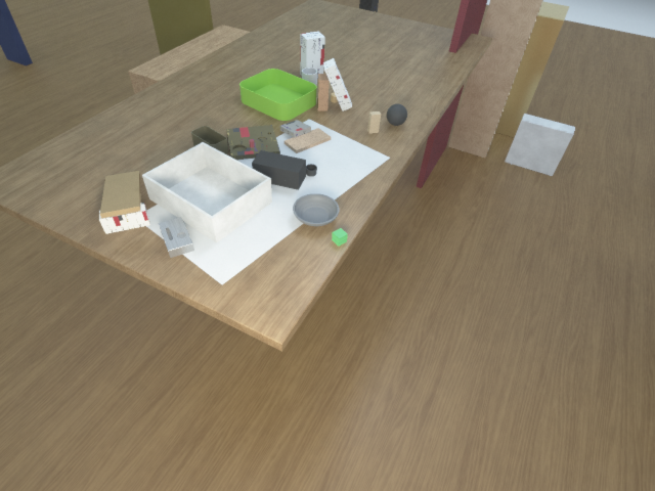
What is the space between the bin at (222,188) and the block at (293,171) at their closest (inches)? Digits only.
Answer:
1.4
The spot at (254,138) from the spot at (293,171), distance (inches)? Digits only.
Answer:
9.8
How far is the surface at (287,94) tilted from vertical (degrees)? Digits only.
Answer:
89
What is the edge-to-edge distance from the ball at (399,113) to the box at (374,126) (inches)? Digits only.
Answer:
1.6
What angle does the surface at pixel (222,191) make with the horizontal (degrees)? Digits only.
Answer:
0
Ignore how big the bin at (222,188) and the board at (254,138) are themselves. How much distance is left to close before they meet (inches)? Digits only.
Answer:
2.4
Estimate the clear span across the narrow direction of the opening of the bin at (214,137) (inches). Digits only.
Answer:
2.0
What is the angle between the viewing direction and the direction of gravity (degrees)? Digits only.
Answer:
44
